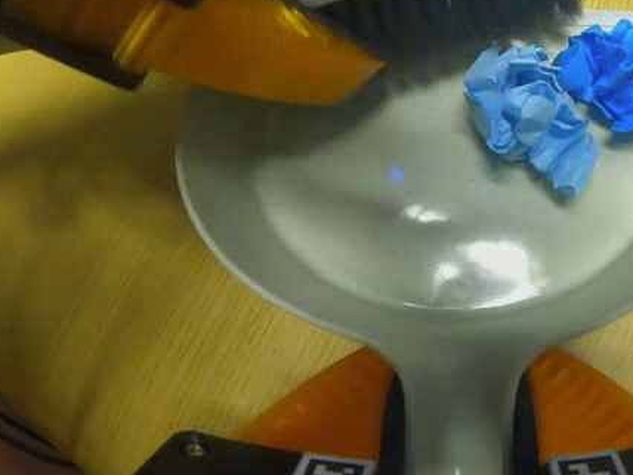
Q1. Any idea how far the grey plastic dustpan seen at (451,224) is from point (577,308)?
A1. about 57mm

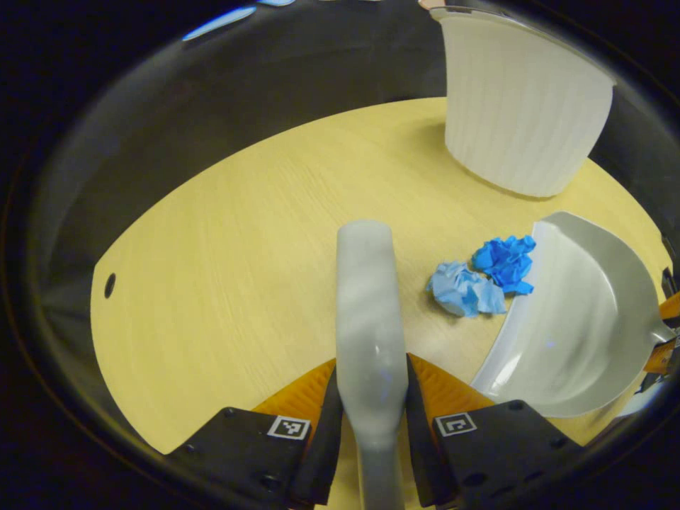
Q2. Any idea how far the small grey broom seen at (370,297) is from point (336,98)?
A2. about 446mm

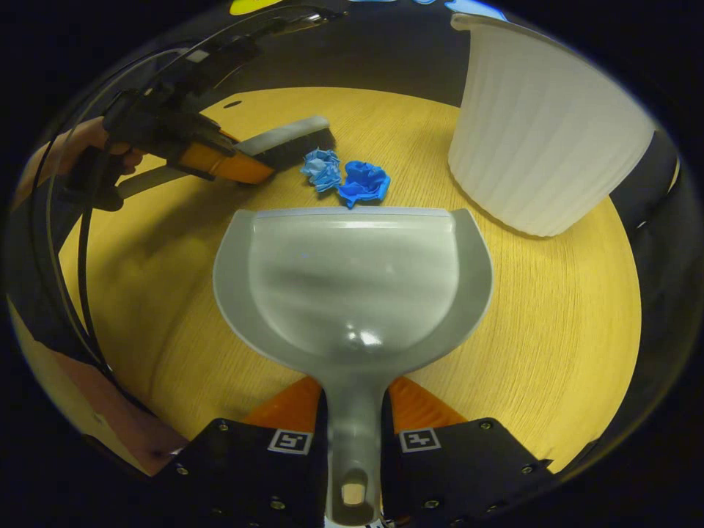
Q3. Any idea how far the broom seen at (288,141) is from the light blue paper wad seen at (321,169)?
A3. about 68mm

